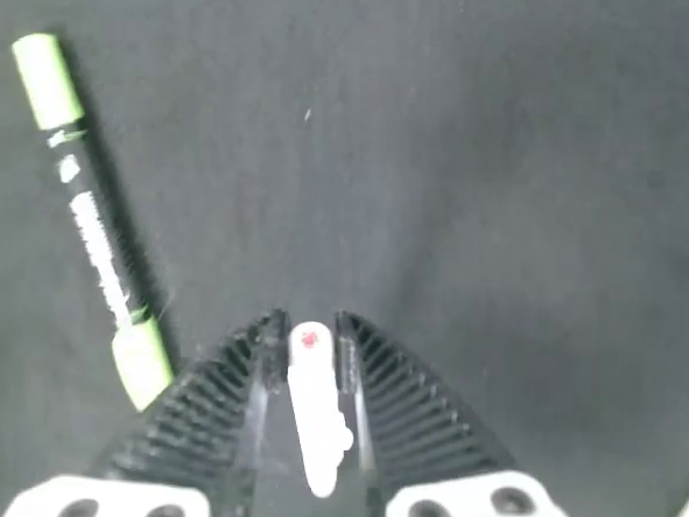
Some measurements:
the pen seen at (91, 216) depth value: 19 centimeters
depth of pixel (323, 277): 20 centimeters
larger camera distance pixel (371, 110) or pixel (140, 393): Pixel (140, 393)
